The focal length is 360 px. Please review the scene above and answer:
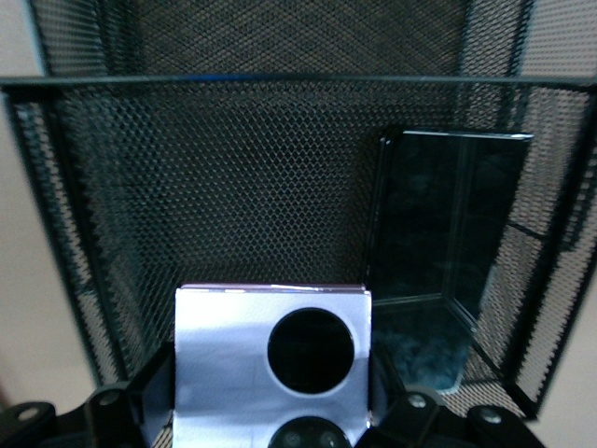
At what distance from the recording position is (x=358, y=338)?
5.33 inches

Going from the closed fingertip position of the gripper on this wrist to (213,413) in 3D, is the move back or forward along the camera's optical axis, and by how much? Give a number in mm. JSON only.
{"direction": "back", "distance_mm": 31}

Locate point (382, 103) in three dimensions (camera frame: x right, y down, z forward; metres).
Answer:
(0.065, -0.097, 0.284)

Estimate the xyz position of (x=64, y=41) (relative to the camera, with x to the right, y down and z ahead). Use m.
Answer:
(-0.094, -0.074, 0.143)

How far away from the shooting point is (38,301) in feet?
0.991

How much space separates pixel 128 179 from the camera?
212 millimetres

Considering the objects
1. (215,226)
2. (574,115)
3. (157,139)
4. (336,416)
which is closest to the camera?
(336,416)

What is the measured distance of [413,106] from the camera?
289 mm

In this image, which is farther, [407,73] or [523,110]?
[407,73]

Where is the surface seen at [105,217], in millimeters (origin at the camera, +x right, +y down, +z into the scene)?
(-96, -4, 177)

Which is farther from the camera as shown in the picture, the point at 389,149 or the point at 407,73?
the point at 407,73

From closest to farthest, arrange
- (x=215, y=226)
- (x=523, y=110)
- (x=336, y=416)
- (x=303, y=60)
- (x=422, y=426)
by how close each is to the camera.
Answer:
(x=422, y=426) → (x=336, y=416) → (x=523, y=110) → (x=303, y=60) → (x=215, y=226)

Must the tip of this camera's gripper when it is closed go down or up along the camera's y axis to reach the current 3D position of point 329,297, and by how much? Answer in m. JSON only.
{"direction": "up", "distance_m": 0.033}

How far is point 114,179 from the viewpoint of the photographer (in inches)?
7.45

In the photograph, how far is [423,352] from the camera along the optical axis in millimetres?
205

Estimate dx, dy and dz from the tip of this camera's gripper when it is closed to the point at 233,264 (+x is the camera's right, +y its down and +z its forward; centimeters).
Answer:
(-4.8, -2.6, 15.3)

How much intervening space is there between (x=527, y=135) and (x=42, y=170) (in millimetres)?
201

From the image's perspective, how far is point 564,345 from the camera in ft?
0.658

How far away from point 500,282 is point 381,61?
7.14 inches

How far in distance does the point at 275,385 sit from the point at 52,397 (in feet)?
1.067

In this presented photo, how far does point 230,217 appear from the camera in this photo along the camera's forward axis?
0.298 m

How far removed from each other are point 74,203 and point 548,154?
0.783 feet

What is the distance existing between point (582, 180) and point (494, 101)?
0.291 feet

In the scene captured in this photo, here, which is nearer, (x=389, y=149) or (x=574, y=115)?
(x=389, y=149)

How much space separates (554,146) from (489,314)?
120 mm

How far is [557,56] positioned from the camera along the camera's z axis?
19.7cm

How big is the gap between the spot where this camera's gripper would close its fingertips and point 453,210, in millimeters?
107
